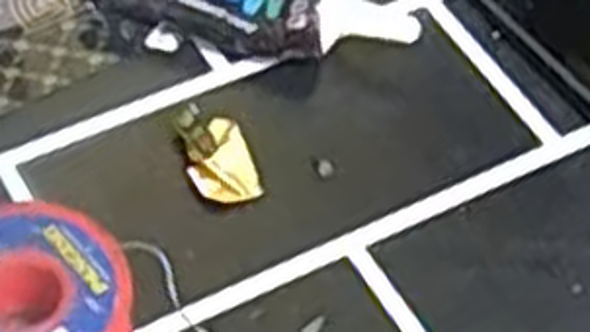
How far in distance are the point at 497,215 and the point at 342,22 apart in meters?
0.08

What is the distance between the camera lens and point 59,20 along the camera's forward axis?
0.42 m

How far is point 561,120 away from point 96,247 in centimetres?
15.7

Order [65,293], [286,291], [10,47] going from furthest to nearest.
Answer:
[10,47] > [286,291] > [65,293]

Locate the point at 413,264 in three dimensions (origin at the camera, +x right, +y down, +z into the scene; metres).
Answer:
(0.033, 0.028, 0.386)

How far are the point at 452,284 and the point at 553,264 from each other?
0.103 ft

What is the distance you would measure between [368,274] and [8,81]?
0.12m

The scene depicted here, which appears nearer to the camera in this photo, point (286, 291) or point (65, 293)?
point (65, 293)

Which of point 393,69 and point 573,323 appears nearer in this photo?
point 573,323

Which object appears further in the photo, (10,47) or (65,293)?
(10,47)

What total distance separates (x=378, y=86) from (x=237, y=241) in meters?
0.07

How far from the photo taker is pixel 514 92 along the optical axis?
427mm

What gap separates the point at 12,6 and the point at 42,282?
4.82 inches

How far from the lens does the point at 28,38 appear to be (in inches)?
16.50

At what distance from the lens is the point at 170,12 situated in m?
0.42

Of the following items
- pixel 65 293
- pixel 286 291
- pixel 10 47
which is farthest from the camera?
pixel 10 47

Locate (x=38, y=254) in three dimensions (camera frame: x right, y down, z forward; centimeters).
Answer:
(-6.5, 2.3, 34.3)

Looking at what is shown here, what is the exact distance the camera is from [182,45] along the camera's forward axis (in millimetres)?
419

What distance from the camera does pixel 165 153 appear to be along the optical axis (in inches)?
15.73

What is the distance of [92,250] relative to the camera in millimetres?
346

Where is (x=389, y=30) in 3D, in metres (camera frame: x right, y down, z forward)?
(0.030, -0.043, 0.428)

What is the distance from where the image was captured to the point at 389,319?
0.37 m

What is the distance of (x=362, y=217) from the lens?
15.48 inches
